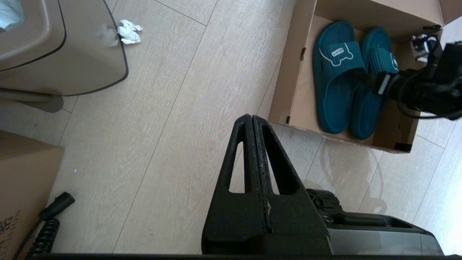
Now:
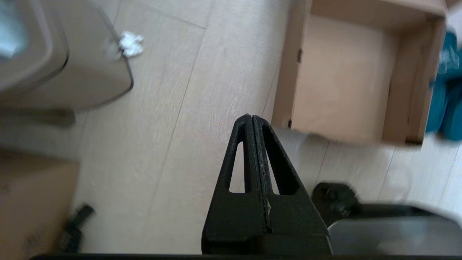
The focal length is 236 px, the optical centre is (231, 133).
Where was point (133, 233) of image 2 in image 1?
[113, 226]
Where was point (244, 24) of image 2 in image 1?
[245, 25]
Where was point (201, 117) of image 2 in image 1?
[194, 114]
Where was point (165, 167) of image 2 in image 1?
[152, 161]
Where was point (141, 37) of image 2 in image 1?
[140, 27]
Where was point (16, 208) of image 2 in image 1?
out of view
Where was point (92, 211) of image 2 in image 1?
[72, 199]
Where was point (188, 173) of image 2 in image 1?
[176, 170]
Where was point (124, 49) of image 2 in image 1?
[122, 36]
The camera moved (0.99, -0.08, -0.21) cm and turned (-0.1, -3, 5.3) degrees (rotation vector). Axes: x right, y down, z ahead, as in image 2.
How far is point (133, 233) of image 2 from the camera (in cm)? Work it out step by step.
Match in image 1: (113, 226)
Lens distortion: small
With the camera's turn undone = (113, 226) rotated by (0.1, 3, -5.3) degrees = (137, 233)
Parallax in x = 137 - 133 = 4 px, too small to triangulate
Depth by eye ≈ 62.6 cm
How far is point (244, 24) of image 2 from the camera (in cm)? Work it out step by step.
Match in image 1: (245, 25)
Lens distortion: small
With the camera's turn undone = (245, 25) rotated by (0.1, 3, -5.3) degrees = (247, 23)
Parallax in x = 247 - 244 = 3 px, too small to triangulate
Depth by eye ≈ 61.9 cm
